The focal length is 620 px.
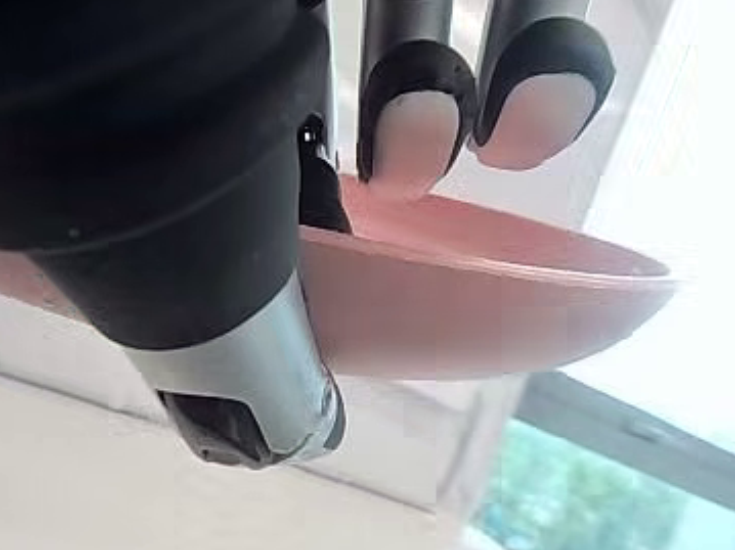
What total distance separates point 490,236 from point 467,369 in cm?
10.9

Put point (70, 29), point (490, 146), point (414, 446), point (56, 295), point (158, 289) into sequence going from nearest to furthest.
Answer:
point (70, 29) < point (158, 289) < point (56, 295) < point (490, 146) < point (414, 446)

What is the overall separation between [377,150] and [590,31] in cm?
5.1

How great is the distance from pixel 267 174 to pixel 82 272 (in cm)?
2.3

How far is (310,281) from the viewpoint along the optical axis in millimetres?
96

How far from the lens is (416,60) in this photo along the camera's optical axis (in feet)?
0.470

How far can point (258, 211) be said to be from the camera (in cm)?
6.7

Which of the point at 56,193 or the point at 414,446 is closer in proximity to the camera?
the point at 56,193

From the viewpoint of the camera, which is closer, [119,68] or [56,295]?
[119,68]

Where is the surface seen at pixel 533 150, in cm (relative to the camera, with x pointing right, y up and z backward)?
(3.8, 2.9, -15.3)

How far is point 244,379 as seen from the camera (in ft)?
0.279

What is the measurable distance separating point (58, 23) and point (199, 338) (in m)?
0.042

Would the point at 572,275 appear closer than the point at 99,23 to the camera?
No

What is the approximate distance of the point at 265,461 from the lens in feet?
0.342

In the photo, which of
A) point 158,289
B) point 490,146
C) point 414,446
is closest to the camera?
point 158,289

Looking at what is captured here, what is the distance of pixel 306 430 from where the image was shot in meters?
0.102

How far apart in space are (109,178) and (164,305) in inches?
0.84

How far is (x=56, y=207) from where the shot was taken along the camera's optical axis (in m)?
0.053

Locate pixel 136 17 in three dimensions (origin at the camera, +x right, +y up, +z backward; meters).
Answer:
(-0.017, 0.019, -0.045)

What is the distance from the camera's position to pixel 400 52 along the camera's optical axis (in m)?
0.144

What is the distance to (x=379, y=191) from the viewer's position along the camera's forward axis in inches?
6.31

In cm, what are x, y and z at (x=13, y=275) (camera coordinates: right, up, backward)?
(-6.5, 0.0, -10.6)
